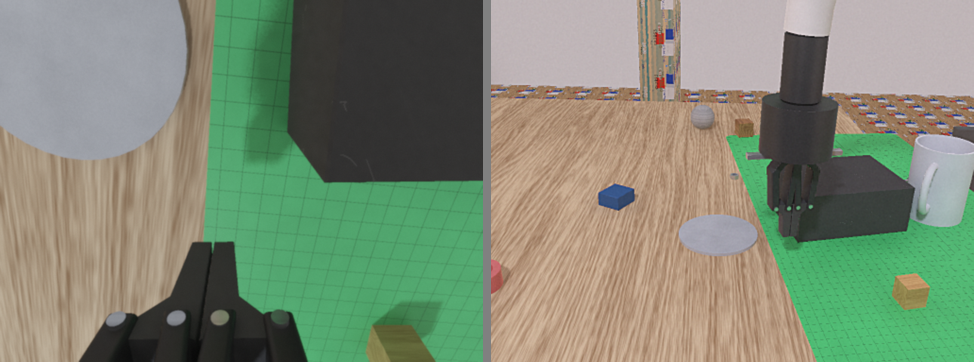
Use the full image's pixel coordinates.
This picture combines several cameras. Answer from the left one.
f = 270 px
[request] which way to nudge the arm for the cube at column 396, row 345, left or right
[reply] right
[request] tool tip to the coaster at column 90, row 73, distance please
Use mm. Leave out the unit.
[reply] 95
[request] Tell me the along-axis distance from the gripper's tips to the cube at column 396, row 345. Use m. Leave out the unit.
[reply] 0.03
